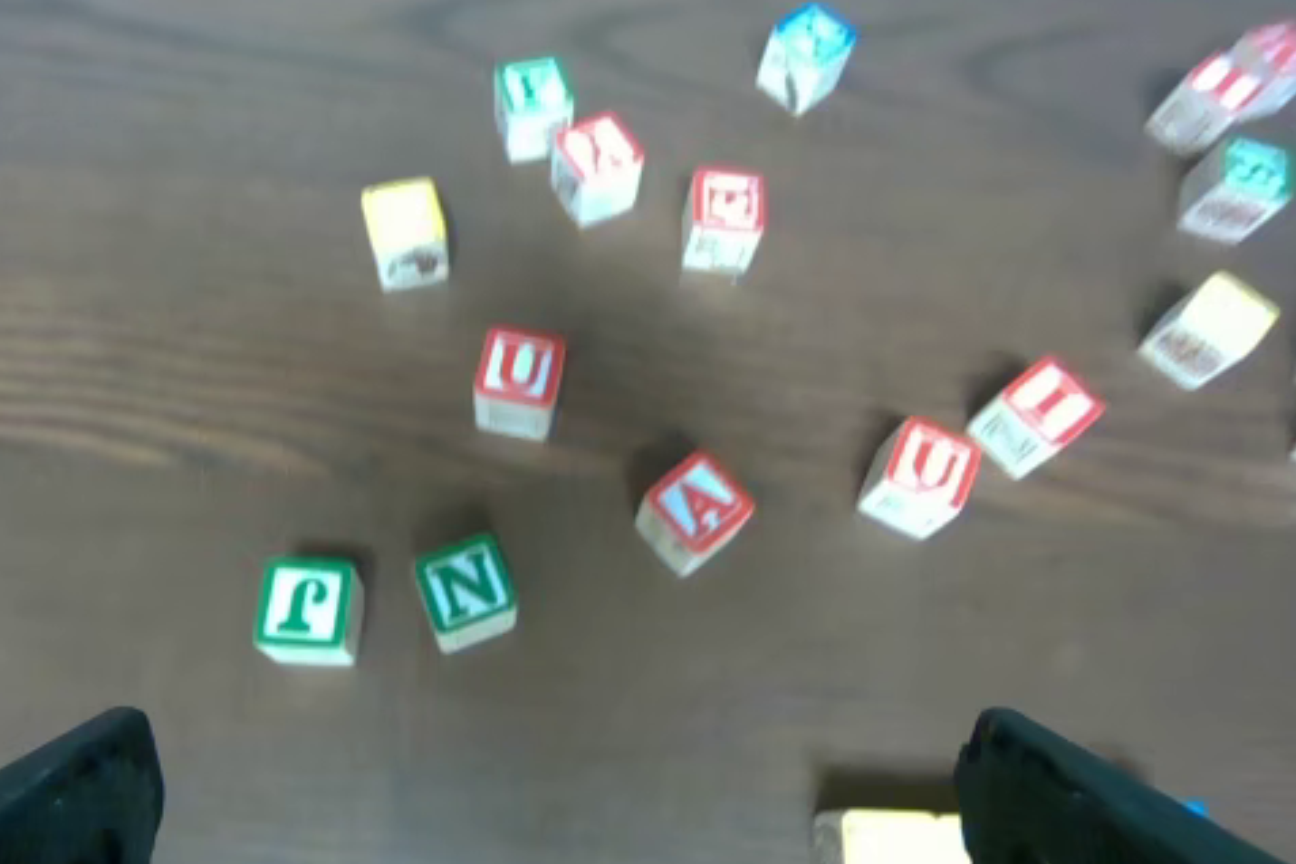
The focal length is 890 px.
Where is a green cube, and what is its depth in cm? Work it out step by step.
Pixel: (313, 596)
Opposite edges: (308, 558), (308, 664)
Apparent size = 664 − 558 = 106 px
True size ≈ 3.6 cm
Depth = focal length × true size ÷ apparent size = 890 × 3.6 ÷ 106 = 30.2 cm
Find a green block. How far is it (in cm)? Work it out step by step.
Pixel: (457, 571)
Opposite edges: (451, 548), (484, 640)
Apparent size = √((484 − 451)² + (640 − 548)²) = 98 px
True size ≈ 3.4 cm
Depth = focal length × true size ÷ apparent size = 890 × 3.4 ÷ 98 = 30.9 cm
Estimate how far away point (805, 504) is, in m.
0.352
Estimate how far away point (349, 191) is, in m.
0.404
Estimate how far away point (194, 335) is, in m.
0.370
